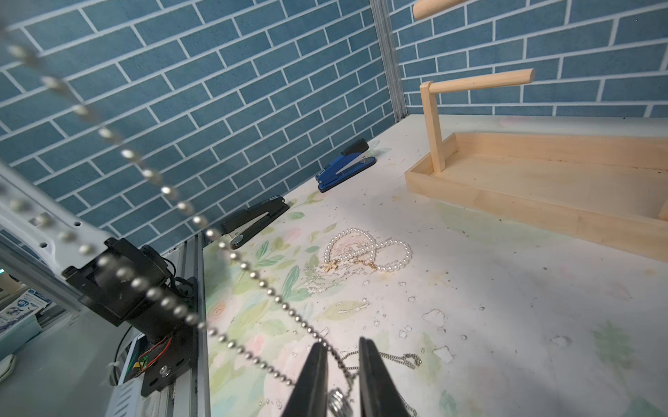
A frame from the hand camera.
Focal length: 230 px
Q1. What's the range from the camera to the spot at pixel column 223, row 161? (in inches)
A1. It's roughly 24.5 inches from the lens.

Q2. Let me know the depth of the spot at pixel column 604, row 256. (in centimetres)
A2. About 23.7 centimetres from the camera.

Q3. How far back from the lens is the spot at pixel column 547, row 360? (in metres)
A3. Estimated at 0.192 metres.

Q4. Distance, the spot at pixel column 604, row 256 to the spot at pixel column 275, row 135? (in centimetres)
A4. Around 66.6 centimetres.

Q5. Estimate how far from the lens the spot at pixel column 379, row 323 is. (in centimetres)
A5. The depth is 26.6 centimetres.

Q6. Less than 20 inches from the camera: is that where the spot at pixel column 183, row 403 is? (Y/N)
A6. Y.

